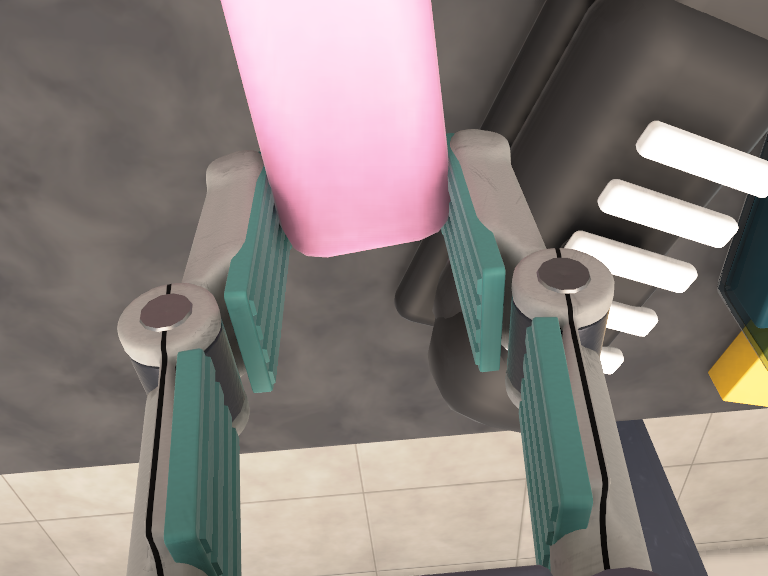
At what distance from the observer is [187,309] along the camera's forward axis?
10.2 centimetres

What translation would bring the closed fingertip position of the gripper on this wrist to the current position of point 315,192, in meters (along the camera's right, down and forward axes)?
(-0.009, -0.006, -0.010)

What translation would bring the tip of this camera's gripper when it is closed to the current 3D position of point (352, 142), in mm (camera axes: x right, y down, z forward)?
(-2, -15, -14)

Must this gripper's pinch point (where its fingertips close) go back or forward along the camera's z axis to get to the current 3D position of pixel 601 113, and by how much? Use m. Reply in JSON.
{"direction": "forward", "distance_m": 0.137}

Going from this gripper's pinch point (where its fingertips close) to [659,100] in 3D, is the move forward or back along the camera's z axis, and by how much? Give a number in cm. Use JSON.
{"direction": "forward", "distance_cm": 12.9}

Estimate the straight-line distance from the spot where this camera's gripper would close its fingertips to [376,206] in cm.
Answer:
0.9

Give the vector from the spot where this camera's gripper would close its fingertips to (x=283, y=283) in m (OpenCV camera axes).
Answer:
(-0.016, 0.010, 0.002)

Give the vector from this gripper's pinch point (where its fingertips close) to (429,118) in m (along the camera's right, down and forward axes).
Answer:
(0.012, -0.019, -0.013)

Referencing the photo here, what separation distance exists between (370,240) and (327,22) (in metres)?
0.04

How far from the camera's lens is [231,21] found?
0.370 feet

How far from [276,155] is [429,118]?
28mm

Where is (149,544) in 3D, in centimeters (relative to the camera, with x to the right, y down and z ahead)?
(-2.7, 2.9, 7.8)

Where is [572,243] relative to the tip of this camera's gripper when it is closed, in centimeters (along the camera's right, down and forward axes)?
(8.0, -0.7, 14.3)

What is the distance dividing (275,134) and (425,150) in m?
0.03

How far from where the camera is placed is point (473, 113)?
1.183ft

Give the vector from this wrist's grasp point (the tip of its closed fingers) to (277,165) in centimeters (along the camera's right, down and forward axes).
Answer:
(-1.5, -1.1, -1.1)

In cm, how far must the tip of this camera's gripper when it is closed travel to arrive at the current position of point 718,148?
17.5

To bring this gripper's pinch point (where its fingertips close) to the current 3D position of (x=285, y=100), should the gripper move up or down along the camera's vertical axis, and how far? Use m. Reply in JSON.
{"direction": "up", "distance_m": 0.021}

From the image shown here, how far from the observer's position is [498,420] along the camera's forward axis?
347mm

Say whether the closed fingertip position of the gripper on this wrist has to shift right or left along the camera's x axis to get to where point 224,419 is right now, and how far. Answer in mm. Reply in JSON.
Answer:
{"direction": "left", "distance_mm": 20}
